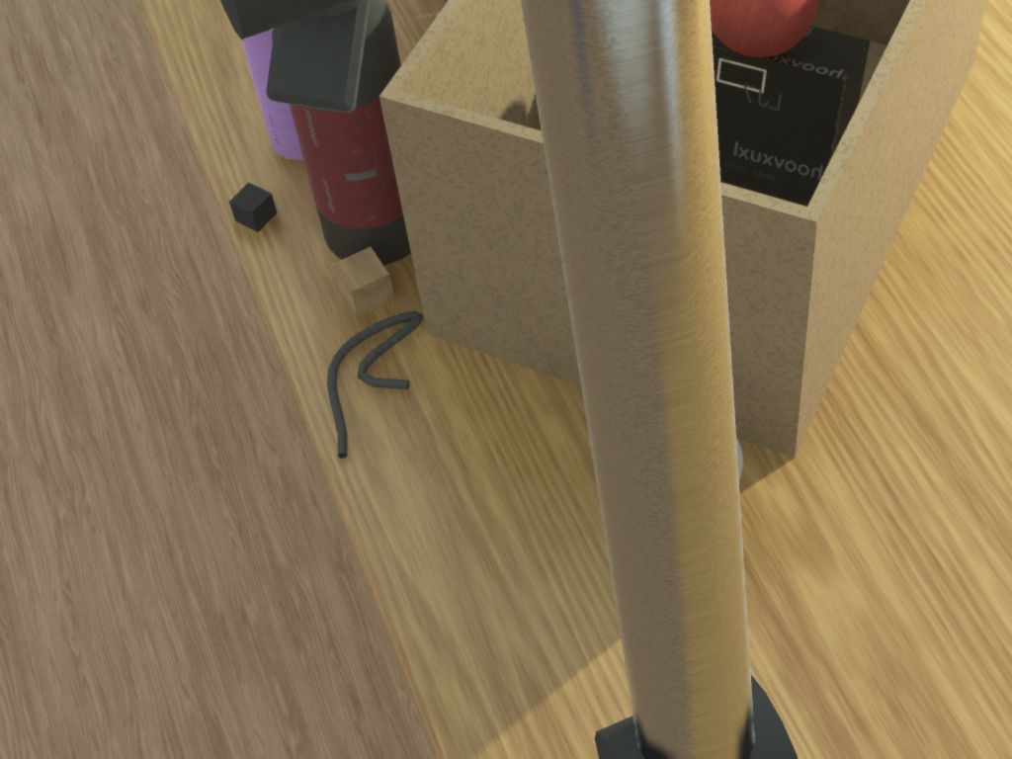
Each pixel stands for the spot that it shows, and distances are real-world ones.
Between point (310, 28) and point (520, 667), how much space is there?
0.405 metres

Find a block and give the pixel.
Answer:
(253,207)

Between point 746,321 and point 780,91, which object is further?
point 780,91

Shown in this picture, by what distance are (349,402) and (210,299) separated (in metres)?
1.054

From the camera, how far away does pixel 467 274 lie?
1044mm

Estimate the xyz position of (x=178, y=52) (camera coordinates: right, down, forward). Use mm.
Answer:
(-258, -257, 1311)

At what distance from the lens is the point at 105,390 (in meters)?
2.033

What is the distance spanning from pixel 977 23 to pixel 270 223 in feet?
1.717

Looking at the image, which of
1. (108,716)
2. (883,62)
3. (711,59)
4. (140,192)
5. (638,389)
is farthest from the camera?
(140,192)

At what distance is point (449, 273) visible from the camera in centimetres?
105.2

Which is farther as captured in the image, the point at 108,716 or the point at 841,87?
the point at 108,716

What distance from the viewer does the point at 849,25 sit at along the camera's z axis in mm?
1244

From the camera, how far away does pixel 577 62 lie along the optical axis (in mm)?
425

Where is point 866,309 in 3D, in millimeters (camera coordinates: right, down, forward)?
(238, -46, 1101)

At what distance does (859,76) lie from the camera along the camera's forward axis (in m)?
1.115

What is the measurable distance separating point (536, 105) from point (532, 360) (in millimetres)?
188

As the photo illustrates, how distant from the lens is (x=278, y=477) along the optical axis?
1934 millimetres

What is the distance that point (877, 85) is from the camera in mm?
916
